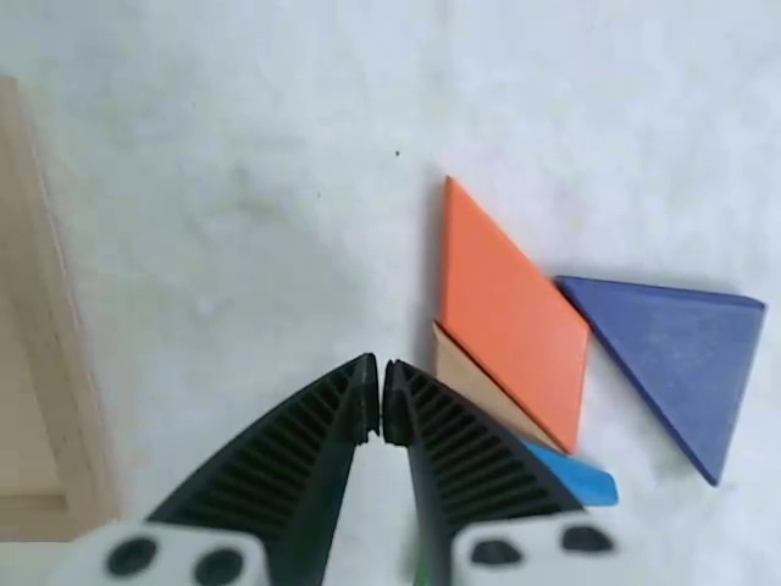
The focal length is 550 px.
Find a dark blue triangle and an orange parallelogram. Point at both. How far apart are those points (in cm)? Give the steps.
Dark blue triangle: pixel (671, 353), depth ≈ 12.9 cm
Orange parallelogram: pixel (505, 299), depth ≈ 12.7 cm
Difference in the image plane ≈ 4.1 cm
Depth difference = 12.9 - 12.7 = 0.2 cm
Distance = √(difference in the image plane² + depth difference²) = √(4.1² + 0.2²) = 4.1 cm
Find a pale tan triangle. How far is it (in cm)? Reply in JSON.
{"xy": [478, 376], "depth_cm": 13.3}
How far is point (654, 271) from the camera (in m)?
0.131
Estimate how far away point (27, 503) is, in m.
0.155
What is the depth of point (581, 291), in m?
0.126
